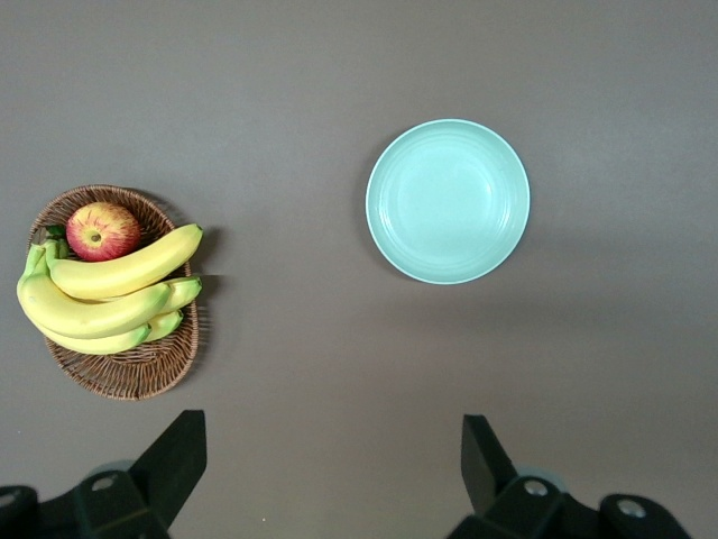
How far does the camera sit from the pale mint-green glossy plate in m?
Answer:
0.545 metres
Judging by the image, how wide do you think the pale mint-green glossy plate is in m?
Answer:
0.197 metres
